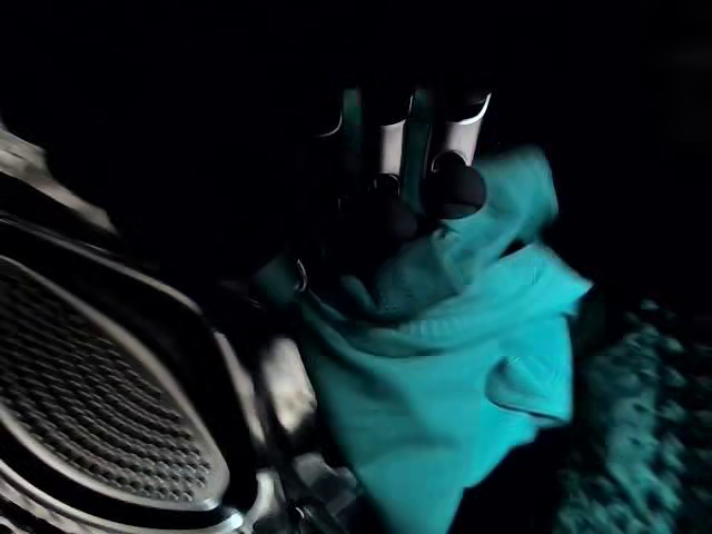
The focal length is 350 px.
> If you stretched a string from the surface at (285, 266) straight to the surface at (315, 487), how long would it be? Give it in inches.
2.5
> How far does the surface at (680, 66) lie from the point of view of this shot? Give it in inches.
2.8
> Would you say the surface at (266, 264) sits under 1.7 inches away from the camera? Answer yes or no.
no
